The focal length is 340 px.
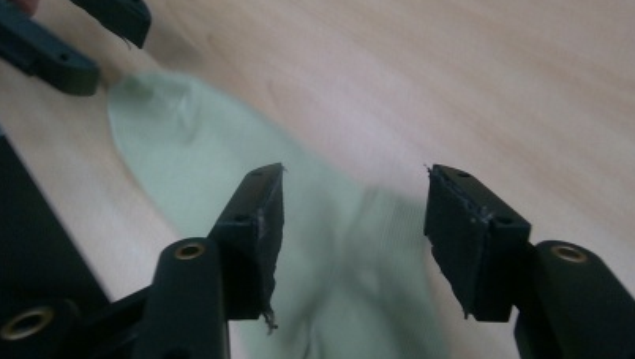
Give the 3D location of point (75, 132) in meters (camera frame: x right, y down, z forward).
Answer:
(-0.136, -0.027, 0.193)

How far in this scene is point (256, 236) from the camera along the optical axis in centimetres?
7.3

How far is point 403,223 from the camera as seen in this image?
156mm

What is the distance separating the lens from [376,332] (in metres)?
0.13

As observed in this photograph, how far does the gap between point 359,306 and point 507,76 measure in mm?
148

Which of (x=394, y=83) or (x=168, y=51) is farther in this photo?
(x=168, y=51)

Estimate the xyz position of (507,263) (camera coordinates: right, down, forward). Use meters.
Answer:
(0.040, 0.018, 0.072)

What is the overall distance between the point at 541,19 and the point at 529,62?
3.7cm

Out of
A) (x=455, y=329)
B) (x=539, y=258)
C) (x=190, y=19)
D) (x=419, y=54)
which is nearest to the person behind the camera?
(x=539, y=258)

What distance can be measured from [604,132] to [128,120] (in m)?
0.25

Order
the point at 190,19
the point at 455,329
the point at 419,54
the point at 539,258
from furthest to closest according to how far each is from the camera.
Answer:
the point at 190,19
the point at 419,54
the point at 455,329
the point at 539,258

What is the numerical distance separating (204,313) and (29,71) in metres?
0.15

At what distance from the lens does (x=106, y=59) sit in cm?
21.6

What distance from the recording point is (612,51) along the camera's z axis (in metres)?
0.19

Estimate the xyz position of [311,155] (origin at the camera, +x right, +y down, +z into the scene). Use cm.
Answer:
(-0.3, -1.2, 17.5)

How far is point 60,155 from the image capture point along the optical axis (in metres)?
0.19

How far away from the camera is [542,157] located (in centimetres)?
16.6

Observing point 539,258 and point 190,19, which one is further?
point 190,19

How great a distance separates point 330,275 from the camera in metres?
0.14

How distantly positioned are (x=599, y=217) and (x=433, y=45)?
0.12m

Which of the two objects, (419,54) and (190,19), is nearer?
(419,54)

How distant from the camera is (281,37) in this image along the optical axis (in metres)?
0.21

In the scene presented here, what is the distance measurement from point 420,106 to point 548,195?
7.4 cm
